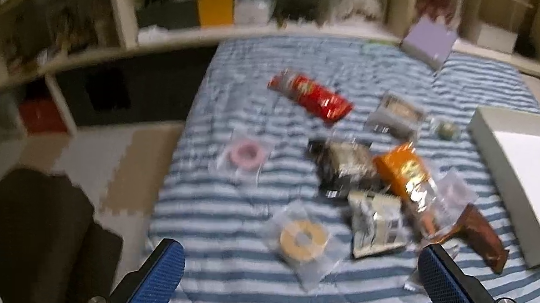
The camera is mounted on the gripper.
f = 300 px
the red packet located at (311,94) - width = 0.051 m.
nearer the camera, the dark packet located at (345,162) or the red packet located at (311,94) = The dark packet.
the brown bar depth (from camera) = 0.335 m.
